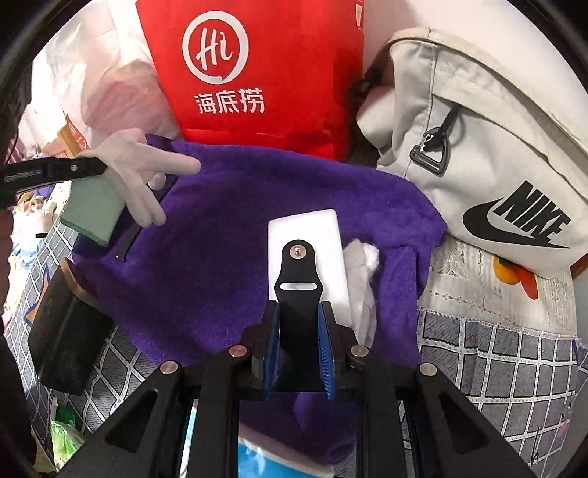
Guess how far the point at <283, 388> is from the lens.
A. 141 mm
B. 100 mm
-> B
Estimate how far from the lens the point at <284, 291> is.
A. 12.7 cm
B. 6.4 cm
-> A
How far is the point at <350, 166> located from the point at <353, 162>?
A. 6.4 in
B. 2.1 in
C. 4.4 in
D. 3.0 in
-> B
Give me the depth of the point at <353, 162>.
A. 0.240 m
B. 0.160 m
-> A
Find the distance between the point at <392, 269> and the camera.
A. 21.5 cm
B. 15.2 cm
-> B
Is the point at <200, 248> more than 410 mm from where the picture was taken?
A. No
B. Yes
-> A
